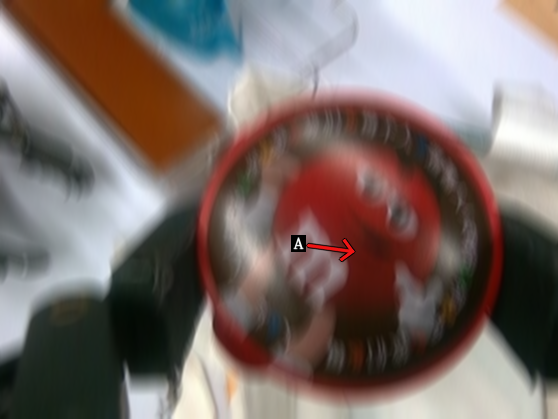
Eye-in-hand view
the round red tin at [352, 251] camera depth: 3 inches
